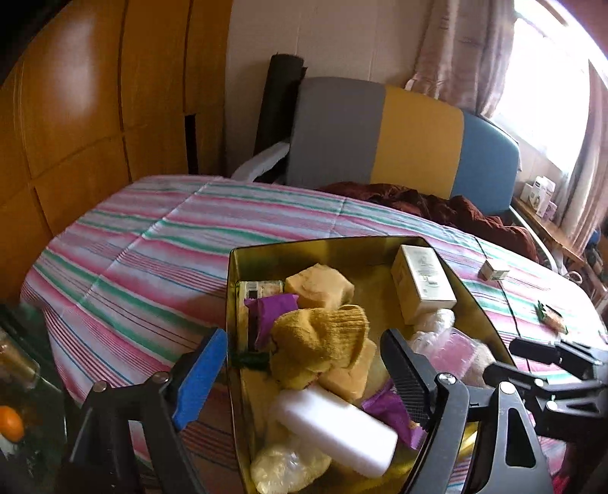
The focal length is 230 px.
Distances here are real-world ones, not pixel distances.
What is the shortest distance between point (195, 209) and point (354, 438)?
46.5cm

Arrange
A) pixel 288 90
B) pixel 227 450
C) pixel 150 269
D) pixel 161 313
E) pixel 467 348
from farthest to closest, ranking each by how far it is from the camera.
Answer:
pixel 288 90 → pixel 150 269 → pixel 161 313 → pixel 467 348 → pixel 227 450

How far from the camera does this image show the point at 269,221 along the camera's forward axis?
41.4 cm

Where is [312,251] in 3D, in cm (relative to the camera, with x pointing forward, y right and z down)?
(30.1, 1.3, -1.8)

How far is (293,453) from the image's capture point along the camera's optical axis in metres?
0.12

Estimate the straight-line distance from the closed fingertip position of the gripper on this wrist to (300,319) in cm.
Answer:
2.0

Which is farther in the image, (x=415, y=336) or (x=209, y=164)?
(x=209, y=164)

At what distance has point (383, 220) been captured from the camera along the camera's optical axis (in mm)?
450

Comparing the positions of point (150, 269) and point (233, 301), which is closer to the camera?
point (233, 301)

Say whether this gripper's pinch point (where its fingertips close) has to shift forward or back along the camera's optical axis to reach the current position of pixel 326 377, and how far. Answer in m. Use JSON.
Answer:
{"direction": "forward", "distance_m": 0.042}

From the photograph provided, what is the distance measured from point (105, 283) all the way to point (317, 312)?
0.33 meters

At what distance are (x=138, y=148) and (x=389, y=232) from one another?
908mm

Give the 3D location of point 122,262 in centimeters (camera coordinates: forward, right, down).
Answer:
(30.0, -29.6, -0.5)

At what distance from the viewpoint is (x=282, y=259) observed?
0.30 metres

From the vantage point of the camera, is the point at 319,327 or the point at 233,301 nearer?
the point at 319,327

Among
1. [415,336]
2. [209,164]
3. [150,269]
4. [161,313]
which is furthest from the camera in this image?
[209,164]

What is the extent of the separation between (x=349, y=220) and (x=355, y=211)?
44mm

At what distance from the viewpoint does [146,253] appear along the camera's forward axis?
32.3 centimetres

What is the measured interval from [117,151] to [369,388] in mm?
945

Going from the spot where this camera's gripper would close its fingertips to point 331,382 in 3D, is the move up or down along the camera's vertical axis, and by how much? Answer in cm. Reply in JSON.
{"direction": "down", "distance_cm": 5.9}

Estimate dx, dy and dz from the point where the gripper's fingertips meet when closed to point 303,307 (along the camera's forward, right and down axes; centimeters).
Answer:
(11.8, 0.2, 1.0)

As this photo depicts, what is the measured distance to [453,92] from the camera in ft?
2.41

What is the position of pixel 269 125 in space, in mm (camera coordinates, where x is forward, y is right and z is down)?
(977, -157, -678)

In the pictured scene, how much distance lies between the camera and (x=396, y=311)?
0.911 feet

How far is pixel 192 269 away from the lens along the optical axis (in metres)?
0.31

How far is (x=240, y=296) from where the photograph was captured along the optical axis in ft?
0.84

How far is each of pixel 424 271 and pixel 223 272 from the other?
0.26 meters
